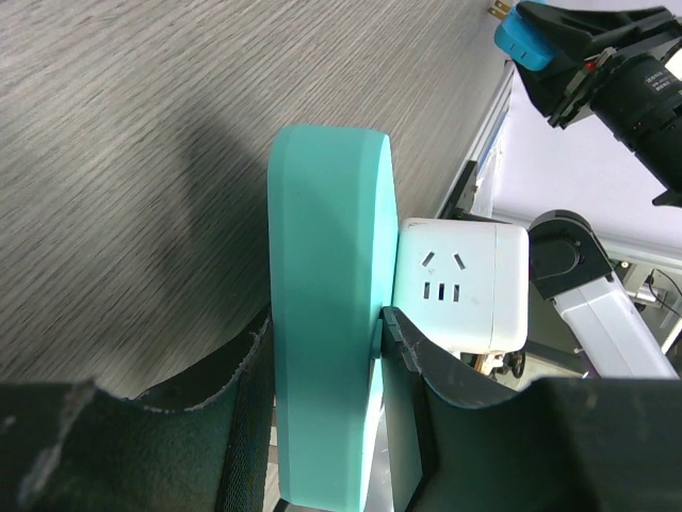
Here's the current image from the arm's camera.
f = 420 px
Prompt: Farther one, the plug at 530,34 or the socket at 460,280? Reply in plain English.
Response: The plug sits farther back.

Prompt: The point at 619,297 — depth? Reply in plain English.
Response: 36.4 centimeters.

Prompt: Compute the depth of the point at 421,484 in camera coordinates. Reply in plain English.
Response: It's 7.2 centimeters away.

